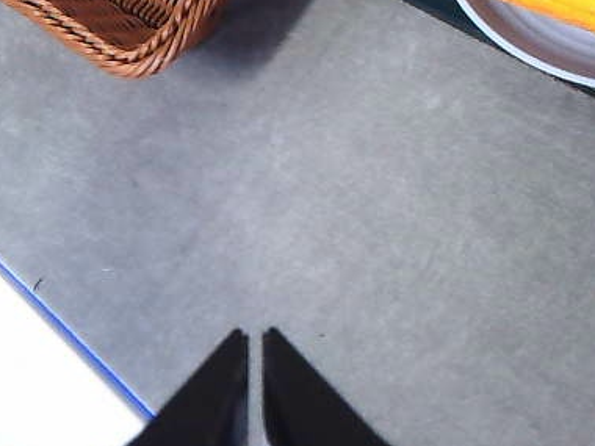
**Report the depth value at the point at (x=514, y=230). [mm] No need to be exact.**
322

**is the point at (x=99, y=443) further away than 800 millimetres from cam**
no

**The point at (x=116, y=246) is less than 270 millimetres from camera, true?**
no

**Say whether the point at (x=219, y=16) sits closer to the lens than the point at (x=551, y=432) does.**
no

